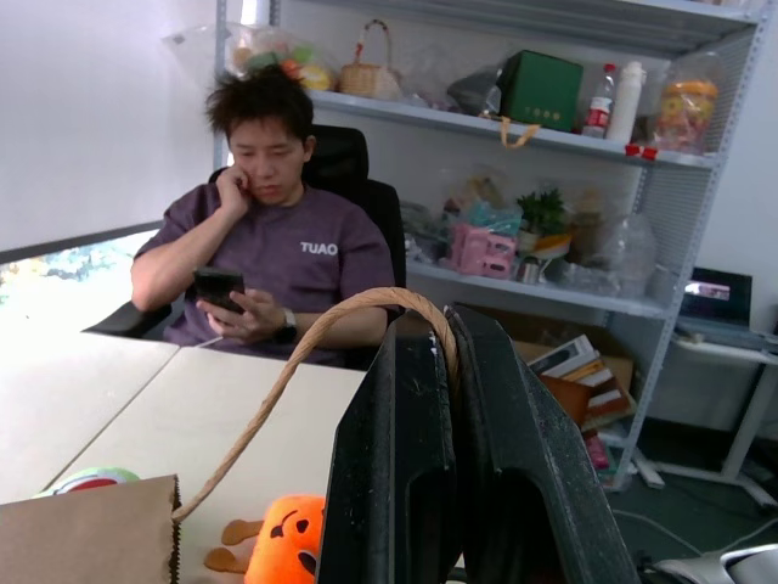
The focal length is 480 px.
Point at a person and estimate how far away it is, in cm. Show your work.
Position in the image: (272, 243)
Endpoints: (131, 282), (311, 187)
Size in pixels = √((311 − 131)² + (282 − 187)²) = 204 px
Real size ≈ 42.3 cm
Depth = focal length × real size / size in pixels = 480 × 42.3 / 204 = 99.5 cm
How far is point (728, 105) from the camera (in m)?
1.370
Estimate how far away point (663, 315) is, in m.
1.544
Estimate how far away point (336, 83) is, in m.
1.471
